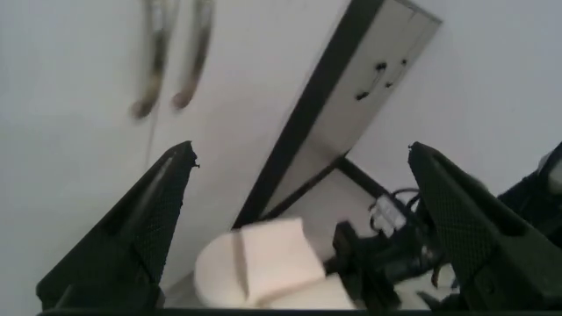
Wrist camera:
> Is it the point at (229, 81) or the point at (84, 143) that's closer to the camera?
the point at (84, 143)
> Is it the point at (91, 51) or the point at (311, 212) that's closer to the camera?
the point at (91, 51)
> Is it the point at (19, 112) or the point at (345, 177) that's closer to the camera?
the point at (19, 112)
